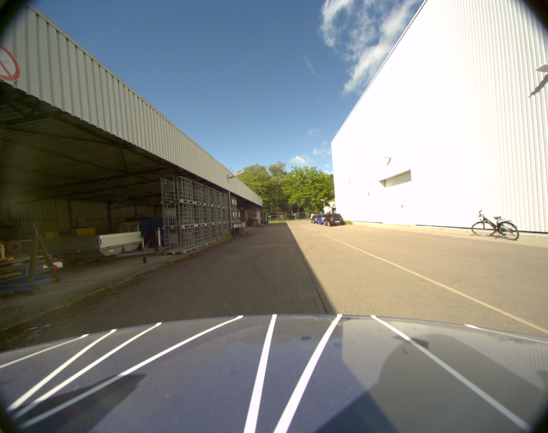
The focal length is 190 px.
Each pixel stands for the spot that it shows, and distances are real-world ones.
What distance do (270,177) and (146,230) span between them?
47.7 m

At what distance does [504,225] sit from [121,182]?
21.6 m

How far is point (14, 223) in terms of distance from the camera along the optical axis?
512 inches

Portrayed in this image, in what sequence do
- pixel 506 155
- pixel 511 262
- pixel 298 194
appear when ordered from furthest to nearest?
1. pixel 298 194
2. pixel 506 155
3. pixel 511 262

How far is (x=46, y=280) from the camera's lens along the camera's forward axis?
13.0 ft

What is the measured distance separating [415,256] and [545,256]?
9.91 feet

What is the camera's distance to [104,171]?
12.0 meters

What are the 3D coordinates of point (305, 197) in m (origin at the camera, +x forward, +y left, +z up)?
(51.01, -8.07, 5.51)

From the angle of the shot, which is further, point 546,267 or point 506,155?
point 506,155

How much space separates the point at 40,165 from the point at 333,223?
2248 cm

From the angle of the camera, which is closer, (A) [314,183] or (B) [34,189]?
(B) [34,189]

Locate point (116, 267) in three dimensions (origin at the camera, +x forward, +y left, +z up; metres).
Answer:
(7.30, 6.02, -1.85)

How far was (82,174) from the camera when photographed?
1172 centimetres

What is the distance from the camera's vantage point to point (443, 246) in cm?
780

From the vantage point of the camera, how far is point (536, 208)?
24.7ft

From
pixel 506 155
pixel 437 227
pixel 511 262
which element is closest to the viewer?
pixel 511 262

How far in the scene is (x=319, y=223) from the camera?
29.2 m

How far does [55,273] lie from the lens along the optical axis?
14.6 ft

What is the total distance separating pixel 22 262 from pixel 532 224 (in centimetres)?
1640

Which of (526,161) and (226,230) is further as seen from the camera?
(226,230)

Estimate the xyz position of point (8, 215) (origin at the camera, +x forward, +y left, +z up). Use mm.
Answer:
(13129, 18217, 239)

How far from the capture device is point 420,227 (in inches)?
559

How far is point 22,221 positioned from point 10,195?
1935 mm
